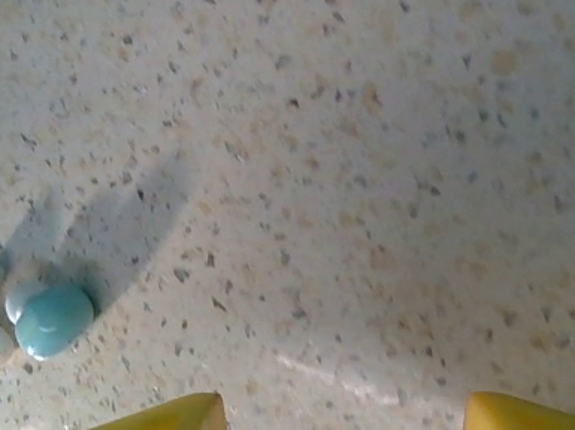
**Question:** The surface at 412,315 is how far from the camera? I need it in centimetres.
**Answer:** 10.6

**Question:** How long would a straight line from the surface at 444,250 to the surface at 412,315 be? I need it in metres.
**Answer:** 0.014

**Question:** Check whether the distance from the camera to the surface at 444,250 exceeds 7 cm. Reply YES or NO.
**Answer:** YES

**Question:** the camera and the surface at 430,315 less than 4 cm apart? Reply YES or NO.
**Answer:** NO

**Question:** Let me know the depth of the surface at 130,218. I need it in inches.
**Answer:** 5.6

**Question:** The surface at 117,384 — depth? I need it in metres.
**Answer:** 0.155

